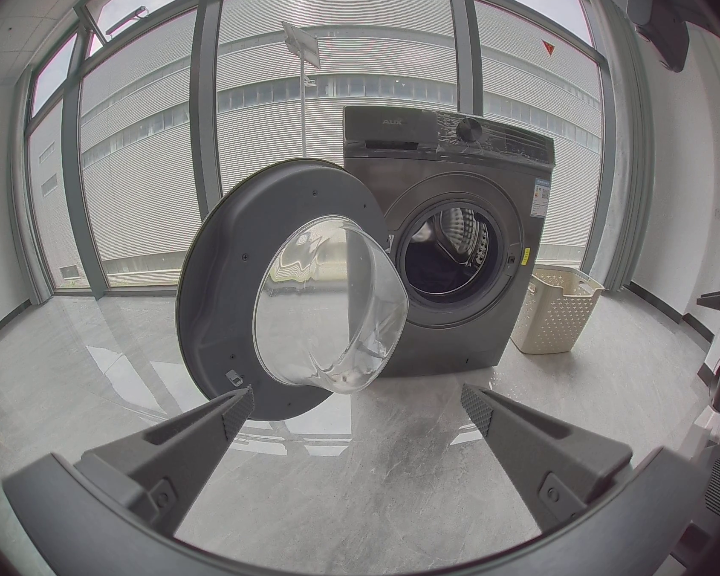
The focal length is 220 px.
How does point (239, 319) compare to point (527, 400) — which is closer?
point (239, 319)

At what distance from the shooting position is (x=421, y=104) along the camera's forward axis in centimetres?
96.1

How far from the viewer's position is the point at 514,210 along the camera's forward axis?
513mm

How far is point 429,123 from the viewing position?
1.349 ft

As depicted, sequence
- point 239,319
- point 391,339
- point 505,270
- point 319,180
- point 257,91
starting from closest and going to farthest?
point 239,319 < point 319,180 < point 391,339 < point 505,270 < point 257,91

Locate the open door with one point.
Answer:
[285, 294]

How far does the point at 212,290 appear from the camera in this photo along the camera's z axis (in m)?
0.203

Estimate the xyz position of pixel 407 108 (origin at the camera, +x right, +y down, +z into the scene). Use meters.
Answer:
(0.111, -0.401, 0.401)

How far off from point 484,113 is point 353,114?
1078 mm

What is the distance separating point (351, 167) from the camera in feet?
1.504

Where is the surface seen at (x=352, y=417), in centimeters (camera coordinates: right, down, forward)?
(-2.0, 40.9, 64.0)

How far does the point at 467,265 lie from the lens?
664mm

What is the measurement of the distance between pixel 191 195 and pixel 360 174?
1.252m

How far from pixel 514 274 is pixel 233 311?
2.376 ft

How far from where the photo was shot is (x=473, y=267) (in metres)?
0.666

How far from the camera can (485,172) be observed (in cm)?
46.2

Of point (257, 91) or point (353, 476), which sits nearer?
point (353, 476)

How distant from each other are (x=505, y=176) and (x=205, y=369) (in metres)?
0.712
